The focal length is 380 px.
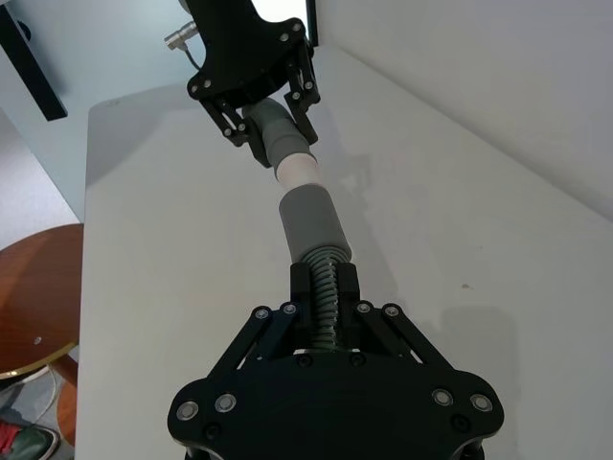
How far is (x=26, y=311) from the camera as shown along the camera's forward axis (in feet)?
2.442

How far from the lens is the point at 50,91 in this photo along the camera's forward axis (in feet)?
2.505

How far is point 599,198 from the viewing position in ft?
1.326

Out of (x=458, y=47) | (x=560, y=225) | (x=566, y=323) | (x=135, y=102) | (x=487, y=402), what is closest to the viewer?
(x=487, y=402)

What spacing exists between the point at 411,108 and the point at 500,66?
0.519 ft

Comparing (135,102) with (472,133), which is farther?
(135,102)

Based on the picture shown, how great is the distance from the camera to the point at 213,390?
0.111 meters

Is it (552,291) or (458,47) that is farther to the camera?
(458,47)

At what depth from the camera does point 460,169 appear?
0.472 metres

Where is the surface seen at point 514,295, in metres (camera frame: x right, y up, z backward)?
(0.187, -0.060, -0.339)

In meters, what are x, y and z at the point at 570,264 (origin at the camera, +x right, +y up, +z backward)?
(0.250, -0.034, -0.355)

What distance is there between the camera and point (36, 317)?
0.731 meters

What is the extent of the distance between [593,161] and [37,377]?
1.483m

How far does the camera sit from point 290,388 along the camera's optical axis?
110mm

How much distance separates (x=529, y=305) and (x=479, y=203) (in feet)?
0.437

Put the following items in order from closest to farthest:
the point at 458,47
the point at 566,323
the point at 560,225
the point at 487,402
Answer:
the point at 487,402
the point at 566,323
the point at 560,225
the point at 458,47

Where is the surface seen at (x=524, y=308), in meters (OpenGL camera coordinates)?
(0.191, -0.069, -0.329)

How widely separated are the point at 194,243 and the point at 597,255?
420mm

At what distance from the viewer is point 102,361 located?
13.67 inches

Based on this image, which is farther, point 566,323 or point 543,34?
point 543,34

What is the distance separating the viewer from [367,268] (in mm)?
387

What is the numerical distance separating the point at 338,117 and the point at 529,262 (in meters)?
0.380

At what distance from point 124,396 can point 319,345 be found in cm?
24.9
